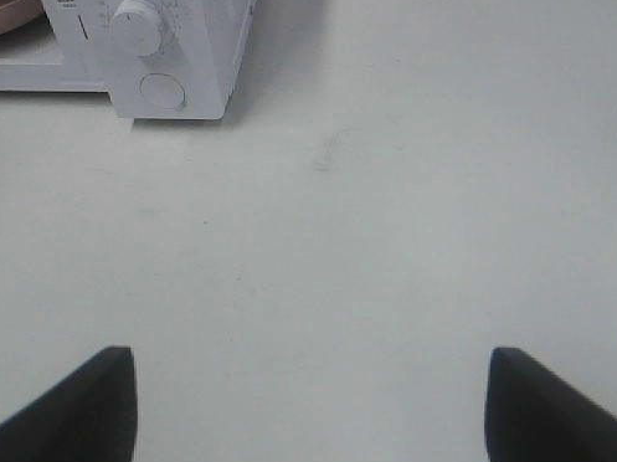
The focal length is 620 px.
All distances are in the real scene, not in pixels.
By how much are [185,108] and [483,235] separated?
0.261 m

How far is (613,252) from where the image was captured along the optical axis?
43.3 centimetres

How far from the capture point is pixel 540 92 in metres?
0.555

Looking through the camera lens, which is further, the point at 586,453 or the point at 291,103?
the point at 291,103

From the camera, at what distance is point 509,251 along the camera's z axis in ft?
1.438

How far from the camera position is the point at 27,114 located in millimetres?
567

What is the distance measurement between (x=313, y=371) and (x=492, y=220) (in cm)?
17.9

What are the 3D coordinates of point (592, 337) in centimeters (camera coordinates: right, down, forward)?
(17.8, 6.6, 39.0)

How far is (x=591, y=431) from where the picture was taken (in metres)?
0.088

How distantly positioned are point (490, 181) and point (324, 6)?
29.8 cm

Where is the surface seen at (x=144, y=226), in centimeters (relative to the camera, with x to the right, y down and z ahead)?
(-12.4, -0.3, 47.2)

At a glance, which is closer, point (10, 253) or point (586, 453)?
point (586, 453)

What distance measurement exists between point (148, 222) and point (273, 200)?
0.097m

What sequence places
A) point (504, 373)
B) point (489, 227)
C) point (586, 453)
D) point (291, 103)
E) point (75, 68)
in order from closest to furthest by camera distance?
point (586, 453), point (504, 373), point (489, 227), point (75, 68), point (291, 103)

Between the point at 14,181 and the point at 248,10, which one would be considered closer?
the point at 14,181

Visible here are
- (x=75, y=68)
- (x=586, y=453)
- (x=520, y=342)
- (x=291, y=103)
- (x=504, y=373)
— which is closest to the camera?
(x=586, y=453)

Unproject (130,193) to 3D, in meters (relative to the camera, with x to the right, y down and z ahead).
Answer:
(-0.141, -0.030, 0.496)

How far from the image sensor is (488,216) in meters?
0.461

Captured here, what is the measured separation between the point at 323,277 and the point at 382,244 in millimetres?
52

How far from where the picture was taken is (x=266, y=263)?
442 mm

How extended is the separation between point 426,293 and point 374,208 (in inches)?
3.37

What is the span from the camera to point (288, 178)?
1.631 ft

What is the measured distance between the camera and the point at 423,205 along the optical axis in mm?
472
